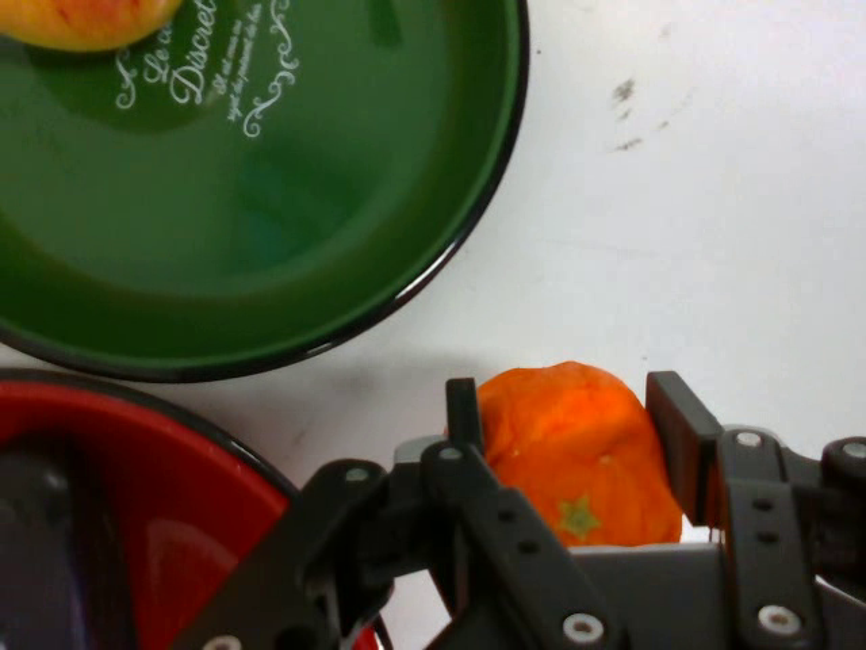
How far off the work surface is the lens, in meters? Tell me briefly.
The camera is 0.282 m above the work surface.
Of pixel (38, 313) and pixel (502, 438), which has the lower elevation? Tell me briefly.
Of pixel (38, 313) and pixel (502, 438), pixel (38, 313) is lower.
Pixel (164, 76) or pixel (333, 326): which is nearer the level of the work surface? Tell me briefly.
Of pixel (164, 76) and pixel (333, 326), pixel (164, 76) is lower.
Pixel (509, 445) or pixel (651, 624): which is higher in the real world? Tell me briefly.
Of pixel (509, 445) and pixel (651, 624), pixel (651, 624) is higher.
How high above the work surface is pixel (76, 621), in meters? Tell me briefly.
Pixel (76, 621) is 0.040 m above the work surface.
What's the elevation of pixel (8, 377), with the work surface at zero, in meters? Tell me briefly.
Measured up from the work surface, pixel (8, 377) is at 0.035 m.
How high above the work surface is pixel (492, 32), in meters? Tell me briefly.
Measured up from the work surface, pixel (492, 32) is at 0.024 m.
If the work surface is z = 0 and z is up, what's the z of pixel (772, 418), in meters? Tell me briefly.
Measured up from the work surface, pixel (772, 418) is at 0.000 m.
